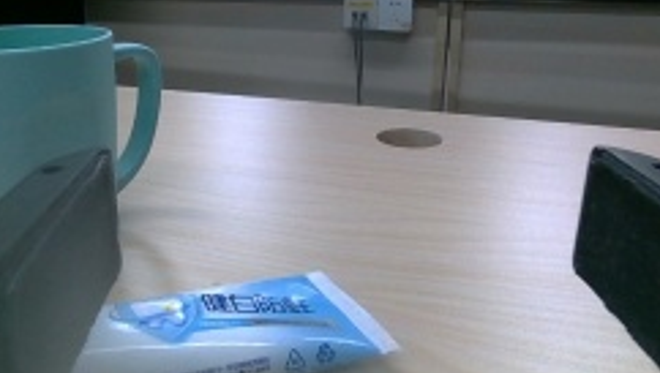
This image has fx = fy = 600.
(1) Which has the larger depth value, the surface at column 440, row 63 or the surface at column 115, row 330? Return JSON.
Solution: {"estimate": "surface at column 440, row 63"}
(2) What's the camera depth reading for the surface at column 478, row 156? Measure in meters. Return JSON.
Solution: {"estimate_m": 0.42}
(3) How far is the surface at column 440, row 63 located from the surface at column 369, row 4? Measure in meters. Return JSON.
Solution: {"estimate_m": 0.23}
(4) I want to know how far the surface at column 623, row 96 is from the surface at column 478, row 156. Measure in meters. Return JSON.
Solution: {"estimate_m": 1.16}
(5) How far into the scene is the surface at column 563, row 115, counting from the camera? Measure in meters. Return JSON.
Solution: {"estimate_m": 1.46}
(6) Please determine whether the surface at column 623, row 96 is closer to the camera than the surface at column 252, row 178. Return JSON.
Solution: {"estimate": false}
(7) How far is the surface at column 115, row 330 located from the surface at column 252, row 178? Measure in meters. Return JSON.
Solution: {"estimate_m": 0.20}
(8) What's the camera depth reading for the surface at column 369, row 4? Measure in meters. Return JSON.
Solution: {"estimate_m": 1.43}
